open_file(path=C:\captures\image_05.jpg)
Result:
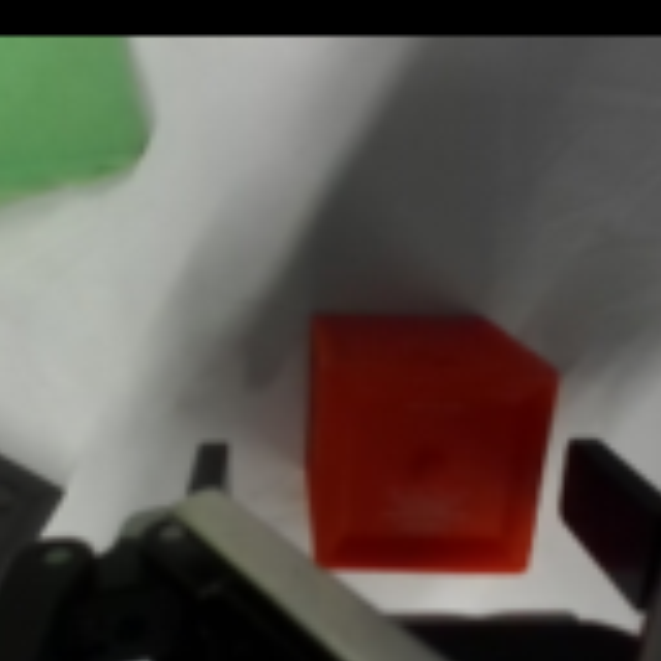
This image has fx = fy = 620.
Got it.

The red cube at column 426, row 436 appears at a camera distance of 155 mm.
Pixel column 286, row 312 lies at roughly 196 mm from the camera.
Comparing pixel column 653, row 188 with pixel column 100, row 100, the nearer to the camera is pixel column 100, row 100.
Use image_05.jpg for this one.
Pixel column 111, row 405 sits 199 mm from the camera.
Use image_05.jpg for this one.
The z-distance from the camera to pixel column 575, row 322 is 205 mm.
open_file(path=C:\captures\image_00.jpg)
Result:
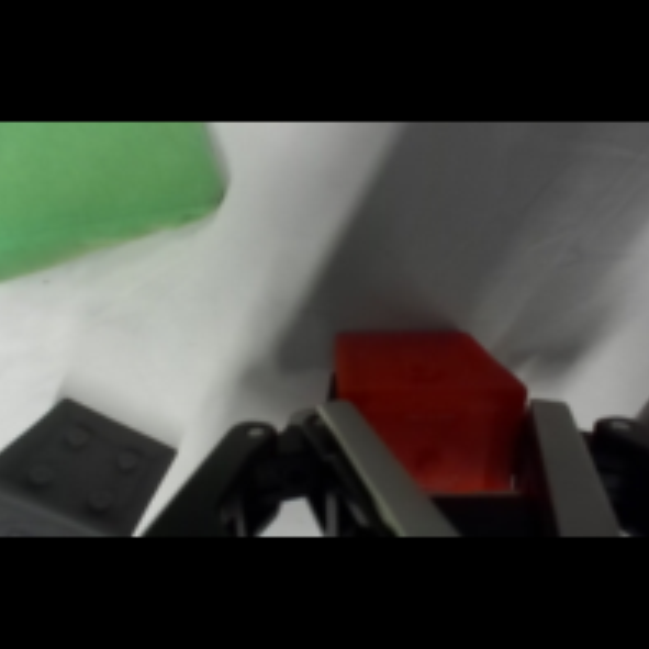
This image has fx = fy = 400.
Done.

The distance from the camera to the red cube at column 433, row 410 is 117 mm.
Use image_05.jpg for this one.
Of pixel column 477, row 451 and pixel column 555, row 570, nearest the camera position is pixel column 477, row 451.
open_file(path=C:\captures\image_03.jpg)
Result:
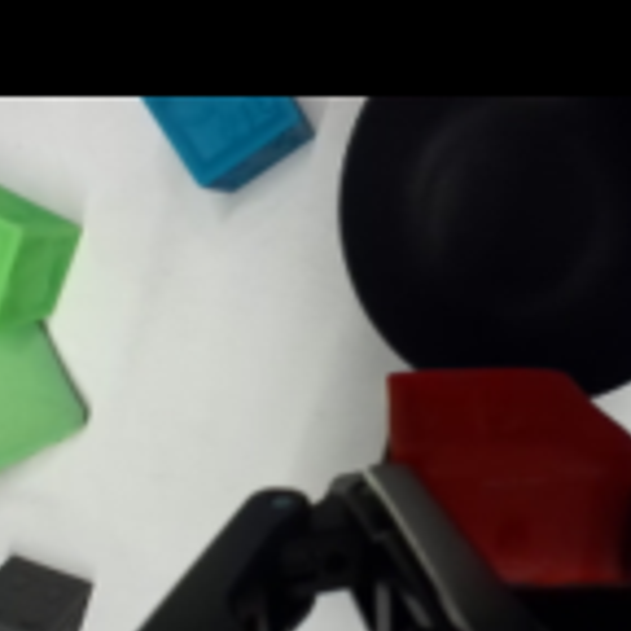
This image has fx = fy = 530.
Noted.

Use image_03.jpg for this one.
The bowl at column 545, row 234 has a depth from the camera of 282 mm.
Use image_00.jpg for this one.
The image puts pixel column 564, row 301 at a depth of 164 mm.
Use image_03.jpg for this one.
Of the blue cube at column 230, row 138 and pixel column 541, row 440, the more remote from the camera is the blue cube at column 230, row 138.
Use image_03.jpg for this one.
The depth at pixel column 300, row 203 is 301 mm.
